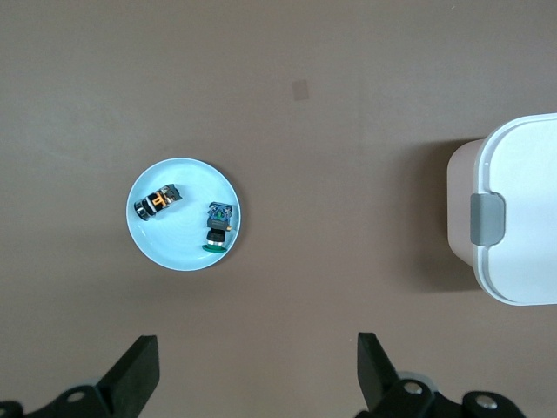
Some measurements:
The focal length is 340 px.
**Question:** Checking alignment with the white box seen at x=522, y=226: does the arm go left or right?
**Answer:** Should be right.

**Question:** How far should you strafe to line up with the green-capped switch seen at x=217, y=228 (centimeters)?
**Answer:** 9.1cm left, more or less.

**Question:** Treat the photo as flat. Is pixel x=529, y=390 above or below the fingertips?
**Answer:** In the photo, pixel x=529, y=390 is below the fingertips.

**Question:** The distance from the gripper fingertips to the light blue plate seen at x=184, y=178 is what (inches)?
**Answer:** The light blue plate seen at x=184, y=178 is 16.9in away.

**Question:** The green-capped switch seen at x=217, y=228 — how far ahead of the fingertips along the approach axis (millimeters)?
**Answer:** Looks like 370mm.

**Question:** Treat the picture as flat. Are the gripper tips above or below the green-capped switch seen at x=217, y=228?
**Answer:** In the picture, the gripper tips are below the green-capped switch seen at x=217, y=228.

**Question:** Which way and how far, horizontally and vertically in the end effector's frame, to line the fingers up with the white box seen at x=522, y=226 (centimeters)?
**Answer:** It's 30.5cm right and 2.3cm up.

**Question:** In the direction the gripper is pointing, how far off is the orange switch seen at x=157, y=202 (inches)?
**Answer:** I'd say 14.3in.

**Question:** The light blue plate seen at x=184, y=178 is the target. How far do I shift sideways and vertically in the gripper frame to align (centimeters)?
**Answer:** The gripper should go 14.9cm left and 8.5cm up.

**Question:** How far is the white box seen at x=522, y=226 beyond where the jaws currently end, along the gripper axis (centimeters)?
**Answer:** Roughly 24.8cm ahead of the tips.

